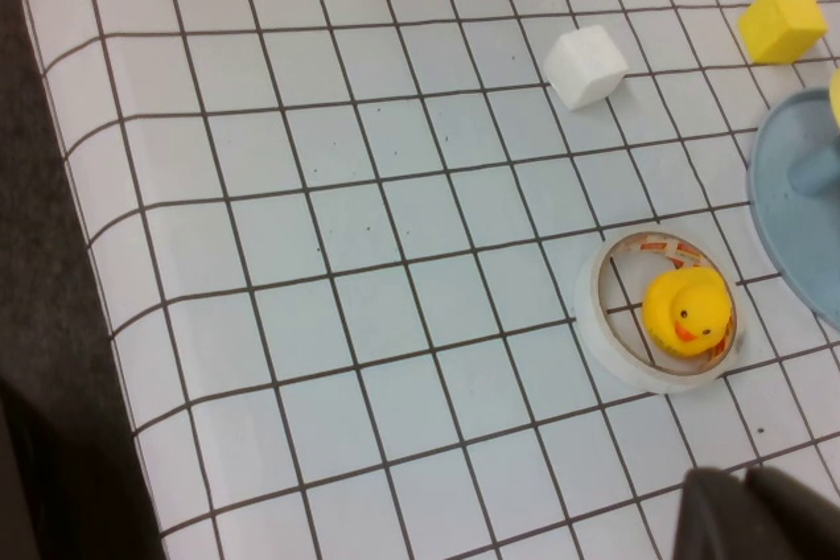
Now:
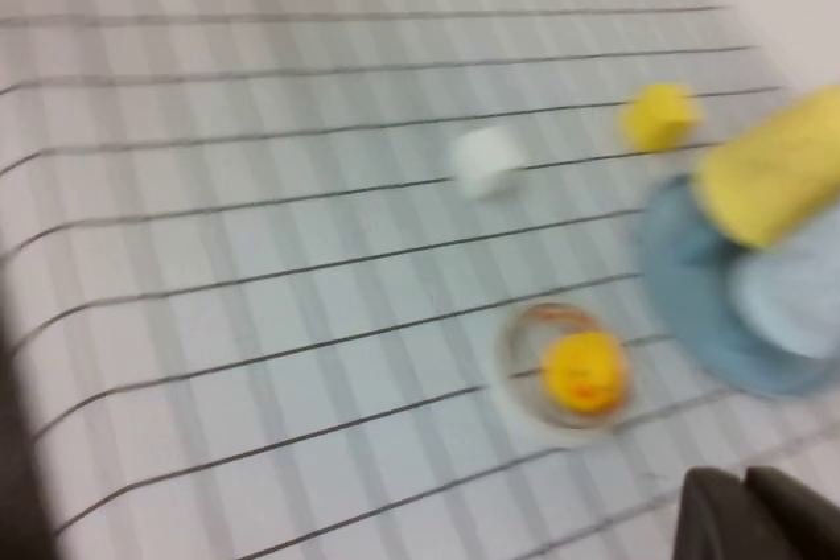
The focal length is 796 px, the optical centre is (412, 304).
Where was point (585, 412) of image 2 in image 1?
[687, 357]
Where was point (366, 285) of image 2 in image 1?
[442, 202]
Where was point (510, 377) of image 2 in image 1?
[603, 312]
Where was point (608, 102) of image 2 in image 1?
[722, 5]
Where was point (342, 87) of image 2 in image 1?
out of view
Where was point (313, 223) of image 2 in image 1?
[385, 129]
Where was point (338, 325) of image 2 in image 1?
[410, 245]
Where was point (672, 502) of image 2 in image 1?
[780, 461]
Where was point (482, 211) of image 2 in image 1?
[576, 124]
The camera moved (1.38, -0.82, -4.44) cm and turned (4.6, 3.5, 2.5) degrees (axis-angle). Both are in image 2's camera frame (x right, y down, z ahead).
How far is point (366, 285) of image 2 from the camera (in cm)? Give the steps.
In image 1: (442, 202)
Lens distortion: small
Without the rotation = (442, 202) rotated by (-4.6, -3.5, -2.5) degrees = (390, 266)
Parallax in x = 390 − 366 = 24 px
Pixels from centre = 390 − 412 = -22 px
Depth = (focal length × move right − pixels from centre × move ahead) / parallax = (796 × 1.38 − (-22) × (-4.44)) / 24 = (1098.48 − 97.68) / 24 = 1000.8 / 24 = 41.7 cm
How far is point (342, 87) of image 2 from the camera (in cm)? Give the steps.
In image 1: out of view, so can't triangulate
Estimated depth ≈ 47.1 cm
